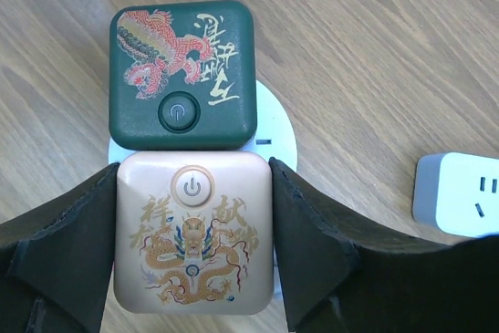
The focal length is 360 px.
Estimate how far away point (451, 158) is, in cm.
19.6
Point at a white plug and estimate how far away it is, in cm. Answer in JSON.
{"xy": [457, 184], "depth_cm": 19.5}
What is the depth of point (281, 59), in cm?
22.9
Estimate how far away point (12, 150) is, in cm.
22.1
